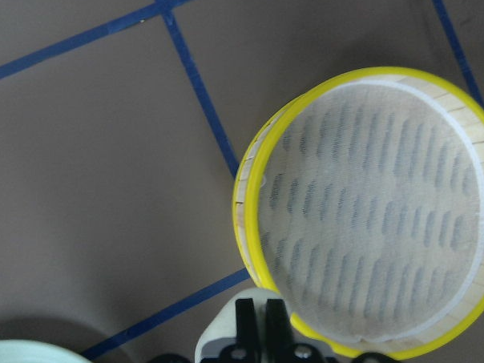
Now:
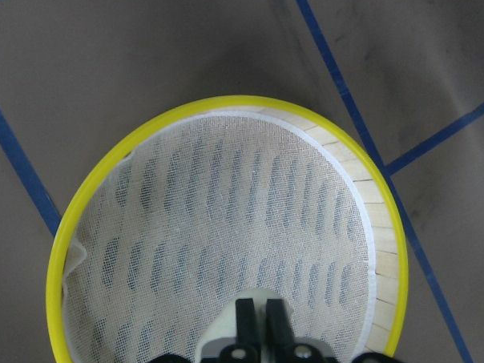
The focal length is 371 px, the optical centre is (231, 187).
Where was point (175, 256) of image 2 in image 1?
[322, 192]
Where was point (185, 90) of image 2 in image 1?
[331, 65]
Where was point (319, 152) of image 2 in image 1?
[443, 118]
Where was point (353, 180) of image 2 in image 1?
[473, 142]
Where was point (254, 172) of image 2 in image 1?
[387, 131]
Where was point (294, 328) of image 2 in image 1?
[409, 262]
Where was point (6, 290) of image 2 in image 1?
[199, 207]
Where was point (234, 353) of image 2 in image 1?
on the gripper
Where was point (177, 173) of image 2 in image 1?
[328, 128]
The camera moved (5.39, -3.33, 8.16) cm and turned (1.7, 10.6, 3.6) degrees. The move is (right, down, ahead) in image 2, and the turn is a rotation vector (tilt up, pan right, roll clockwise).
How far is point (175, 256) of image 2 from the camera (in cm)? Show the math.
Match in image 1: (322, 192)
Lens distortion: small
Without the rotation = (322, 192) rotated by (-1.7, -10.6, -3.6) degrees = (252, 199)
Shift in x = 252 − 175 = 77 px
Pixels from centre = 252 − 231 = 21 px
Depth = (focal length × move right − pixels from centre × move ahead) / shift = (371 × 5.39 − 21 × 8.16) / 77 = (1999.69 − 171.36) / 77 = 1828.33 / 77 = 23.7 cm
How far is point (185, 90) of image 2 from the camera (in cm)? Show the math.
Match in image 1: (331, 65)
Lens distortion: small
Without the rotation = (331, 65) rotated by (-1.7, -10.6, -3.6) degrees = (252, 77)
Shift in x = 252 − 185 = 67 px
Pixels from centre = 252 − 231 = 21 px
Depth = (focal length × move right − pixels from centre × move ahead) / shift = (371 × 5.39 − 21 × 8.16) / 67 = (1999.69 − 171.36) / 67 = 1828.33 / 67 = 27.3 cm
